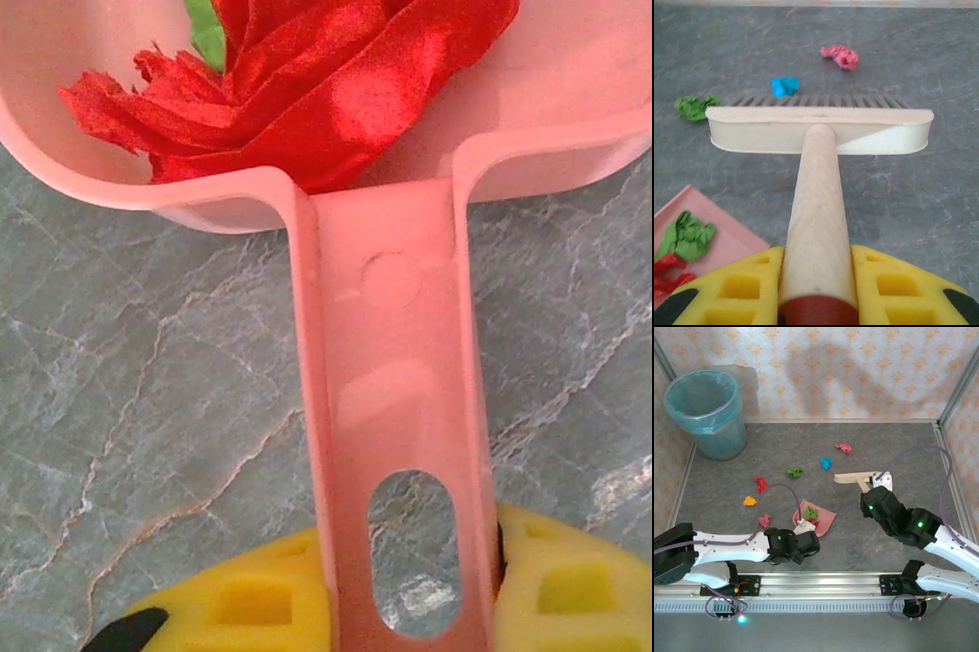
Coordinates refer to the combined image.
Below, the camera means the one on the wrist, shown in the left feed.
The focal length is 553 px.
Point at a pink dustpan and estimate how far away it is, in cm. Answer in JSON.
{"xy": [393, 419], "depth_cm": 8.3}
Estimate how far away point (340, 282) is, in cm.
8.5
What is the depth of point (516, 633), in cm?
5.8
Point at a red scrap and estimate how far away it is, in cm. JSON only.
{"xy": [317, 83], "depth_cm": 9.5}
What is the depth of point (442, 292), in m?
0.083
